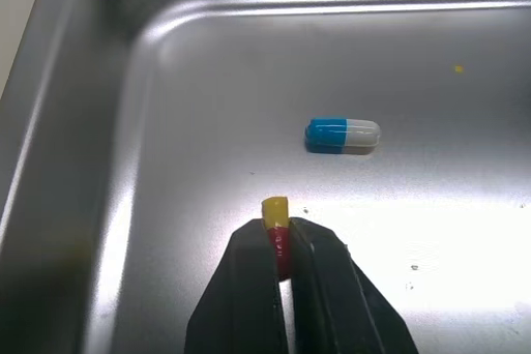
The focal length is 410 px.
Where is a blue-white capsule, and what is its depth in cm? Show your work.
Location: (333, 134)
Endpoints: (305, 135), (379, 135)
Apparent span = 379 - 305 = 74 px
Real span ≈ 1.9 cm
Distance = focal length * real span / apparent span = 410 * 1.9 / 74 = 10.5 cm
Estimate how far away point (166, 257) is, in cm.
10.1
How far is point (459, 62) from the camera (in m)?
0.119
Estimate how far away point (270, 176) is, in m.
0.109
